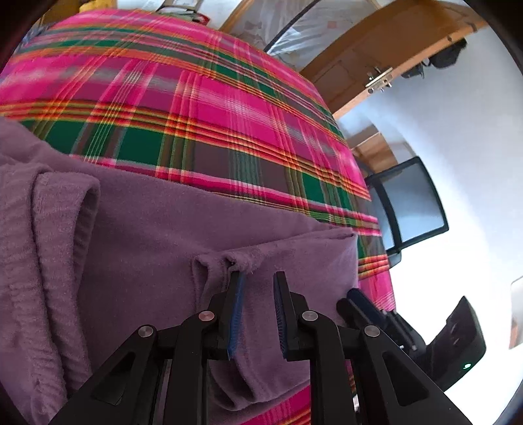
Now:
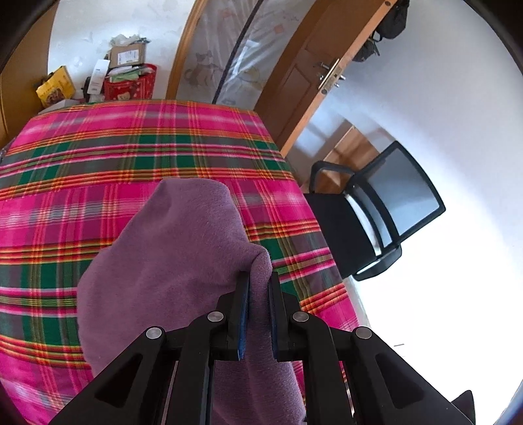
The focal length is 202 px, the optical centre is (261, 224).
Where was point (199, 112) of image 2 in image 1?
[270, 61]
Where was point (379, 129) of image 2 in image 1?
[403, 142]
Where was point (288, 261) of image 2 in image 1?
[355, 215]
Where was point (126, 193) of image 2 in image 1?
[208, 85]
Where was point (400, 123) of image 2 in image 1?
[424, 143]
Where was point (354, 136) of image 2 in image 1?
[378, 141]
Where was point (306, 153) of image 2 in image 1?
hidden
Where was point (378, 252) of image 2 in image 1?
hidden
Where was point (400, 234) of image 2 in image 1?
[403, 241]
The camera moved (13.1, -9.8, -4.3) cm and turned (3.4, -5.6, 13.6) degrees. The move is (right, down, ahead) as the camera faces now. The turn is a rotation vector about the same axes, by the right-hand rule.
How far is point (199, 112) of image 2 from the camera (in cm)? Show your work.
Same point in image 1: (270, 61)
Lens distortion: too large to triangulate
Depth ≈ 46.9 cm
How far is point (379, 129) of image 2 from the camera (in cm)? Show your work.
Same point in image 1: (403, 142)
Lens distortion: too large to triangulate
Depth ≈ 92.3 cm
